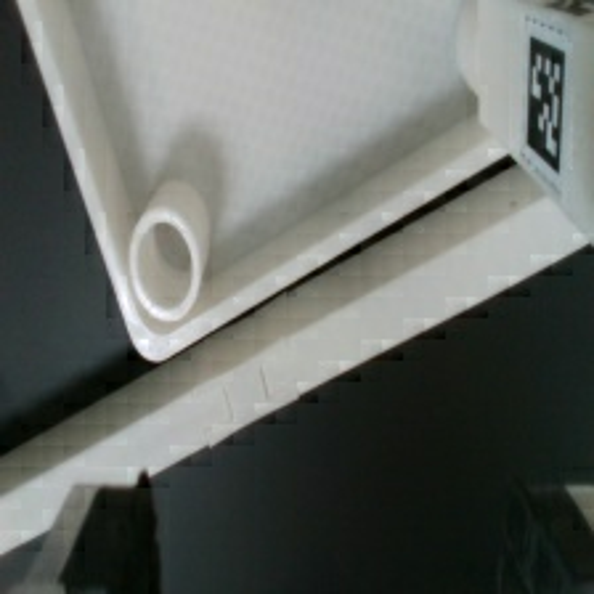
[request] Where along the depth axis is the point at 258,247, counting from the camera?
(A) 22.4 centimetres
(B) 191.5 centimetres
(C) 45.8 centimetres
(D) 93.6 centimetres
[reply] A
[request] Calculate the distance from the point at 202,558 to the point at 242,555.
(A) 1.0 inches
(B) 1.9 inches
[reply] A
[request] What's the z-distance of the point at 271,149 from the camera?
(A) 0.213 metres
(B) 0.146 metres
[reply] A
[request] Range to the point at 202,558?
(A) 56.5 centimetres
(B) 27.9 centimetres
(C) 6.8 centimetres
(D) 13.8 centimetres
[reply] B
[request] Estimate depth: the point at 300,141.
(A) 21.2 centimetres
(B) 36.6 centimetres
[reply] A
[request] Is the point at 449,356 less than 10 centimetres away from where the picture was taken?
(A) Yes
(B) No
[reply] B
